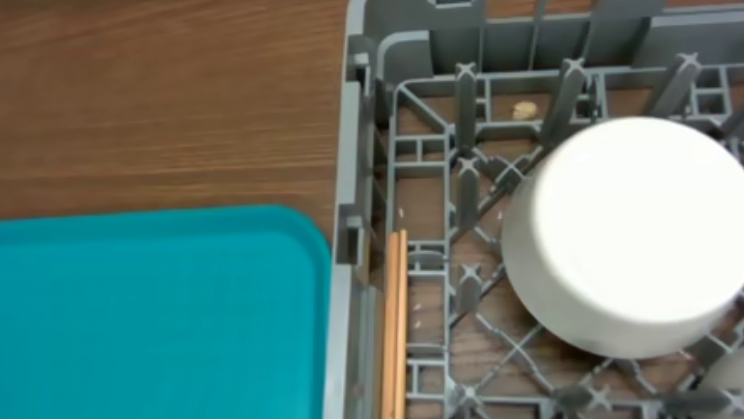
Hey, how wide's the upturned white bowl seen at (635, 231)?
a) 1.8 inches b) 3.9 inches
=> b
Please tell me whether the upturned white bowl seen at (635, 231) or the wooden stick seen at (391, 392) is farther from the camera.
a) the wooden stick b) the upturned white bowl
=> a
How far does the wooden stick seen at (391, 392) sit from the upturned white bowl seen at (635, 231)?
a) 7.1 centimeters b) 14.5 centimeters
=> b
